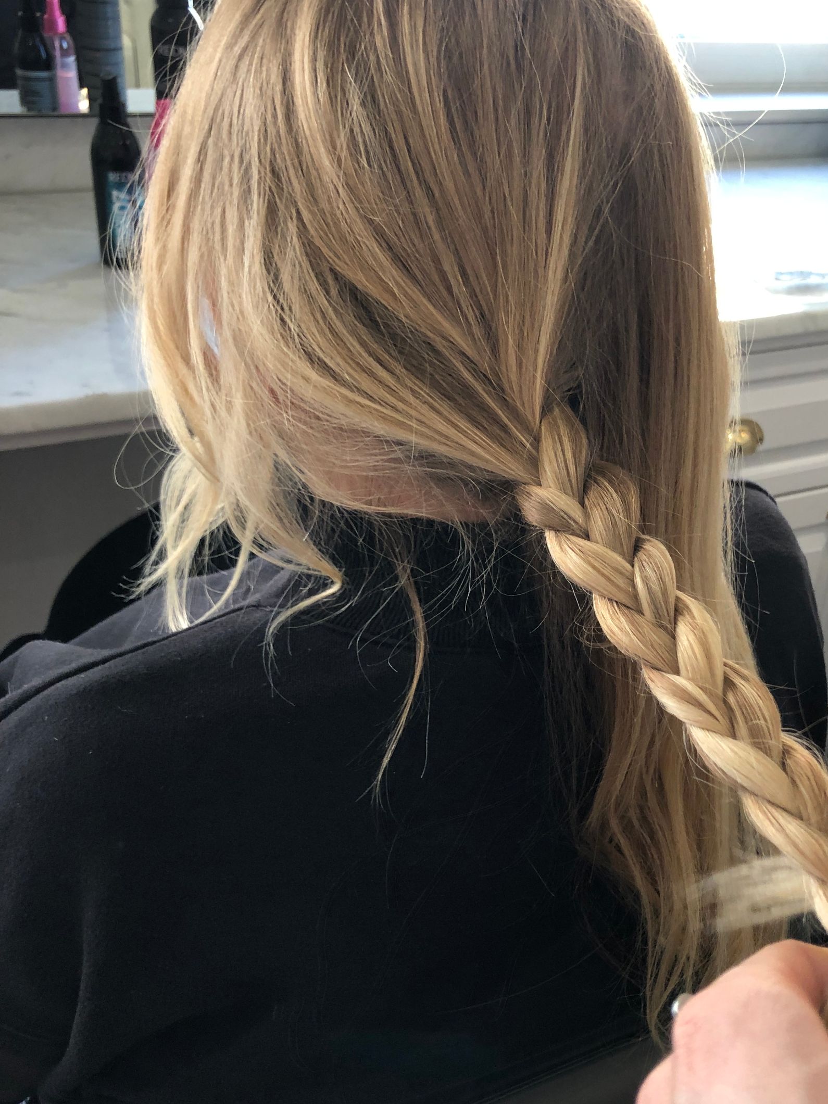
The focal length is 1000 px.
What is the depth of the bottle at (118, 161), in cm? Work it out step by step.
Edges: (116, 78), (115, 268)
Real size ≈ 21.0 cm
Size in the image = √((116 − 115)² + (268 − 78)²) = 190 px
Distance = focal length × real size / size in the image = 1000 × 21.0 / 190 = 110.5 cm
